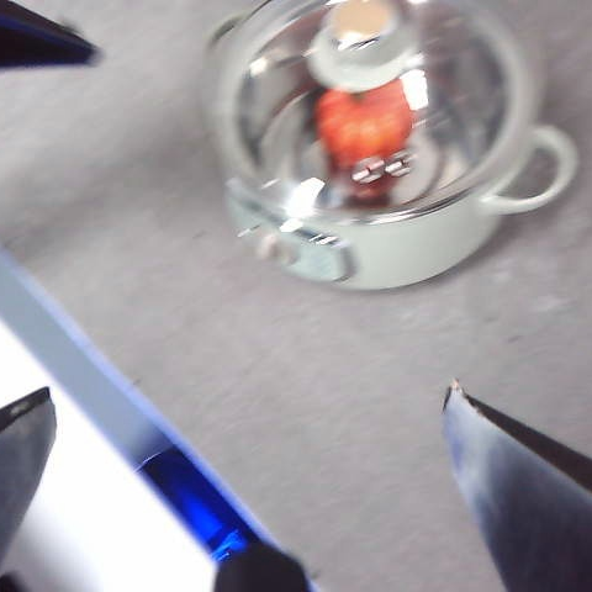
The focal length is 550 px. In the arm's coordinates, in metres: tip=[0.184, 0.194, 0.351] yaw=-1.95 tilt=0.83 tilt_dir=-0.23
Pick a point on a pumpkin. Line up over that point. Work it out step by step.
Pumpkin: pixel (363, 128)
Spot straight below the gripper: (317, 512)
Error right in the image ≈ 0.053 m
Error up in the image ≈ 0.275 m
Image right, in the arm's axes = (cos(yaw), sin(yaw)) = (cos(-1.95), sin(-1.95)) = (-0.370, -0.929)
Image up, in the arm's axes = (-sin(yaw), cos(yaw)) = (0.929, -0.370)
Move = error right · image right + error up · image up = 0.053 · (-0.370, -0.929) + 0.275 · (0.929, -0.370) = (0.236, -0.151) m
Goal = tip + move = (0.184, 0.194) + (0.236, -0.151) = (0.420, 0.043) m
Length of the move = √(0.236² + (-0.151)²) = 0.280 m
Already lined up (within 0.02 m)? 0.280 ≥ 0.02, so no
